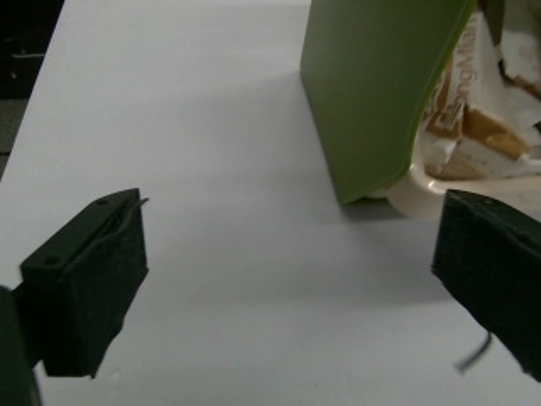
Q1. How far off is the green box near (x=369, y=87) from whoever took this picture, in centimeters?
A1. Approximately 15.2 centimeters.

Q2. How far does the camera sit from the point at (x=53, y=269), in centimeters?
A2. About 6.1 centimeters from the camera.

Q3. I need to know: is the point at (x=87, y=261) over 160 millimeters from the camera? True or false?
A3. false

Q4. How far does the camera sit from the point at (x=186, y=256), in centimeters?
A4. It's roughly 17.6 centimeters from the lens.

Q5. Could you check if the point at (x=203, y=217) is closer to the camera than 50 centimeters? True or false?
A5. true

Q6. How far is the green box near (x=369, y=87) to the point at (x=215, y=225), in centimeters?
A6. About 9.7 centimeters, straight-line.

